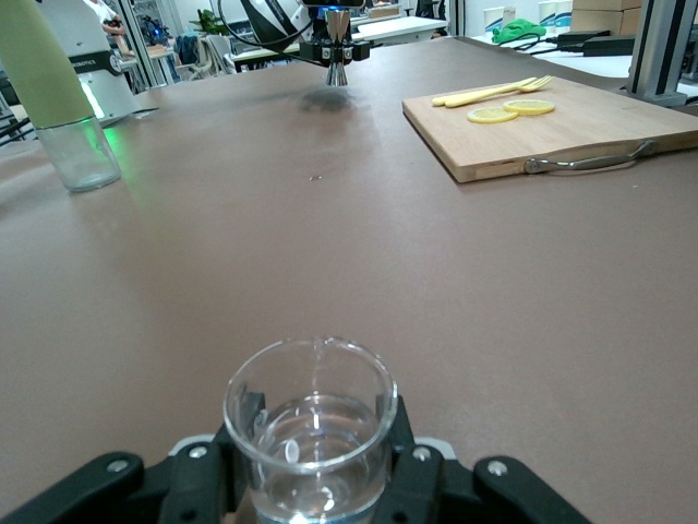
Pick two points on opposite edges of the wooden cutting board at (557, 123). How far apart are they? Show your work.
Real size ≈ 24.6 cm
Opposite edges: (425, 141), (671, 109)
Size in pixels = √((671 - 425)² + (141 - 109)²) = 248 px
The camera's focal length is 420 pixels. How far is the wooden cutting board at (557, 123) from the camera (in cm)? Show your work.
Depth = focal length × real size / size in pixels = 420 × 24.6 / 248 = 41.7 cm
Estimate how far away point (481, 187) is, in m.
0.37
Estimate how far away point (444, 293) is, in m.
0.25
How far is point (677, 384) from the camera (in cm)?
17.0
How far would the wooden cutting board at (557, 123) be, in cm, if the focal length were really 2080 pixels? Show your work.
Depth = focal length × real size / size in pixels = 2080 × 24.6 / 248 = 206.3 cm
